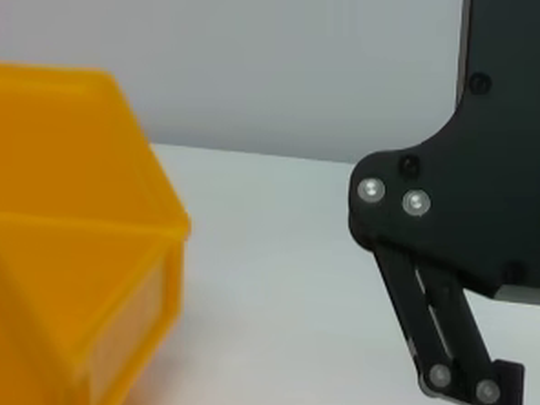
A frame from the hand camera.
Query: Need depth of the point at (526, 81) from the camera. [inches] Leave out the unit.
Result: 8.8
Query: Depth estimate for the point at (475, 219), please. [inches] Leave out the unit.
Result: 8.8
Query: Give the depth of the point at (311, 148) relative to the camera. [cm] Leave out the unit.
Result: 82.1
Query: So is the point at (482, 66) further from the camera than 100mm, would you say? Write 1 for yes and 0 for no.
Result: 1
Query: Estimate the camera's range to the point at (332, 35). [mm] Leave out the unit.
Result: 794
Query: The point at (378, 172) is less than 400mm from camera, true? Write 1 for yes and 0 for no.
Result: 1
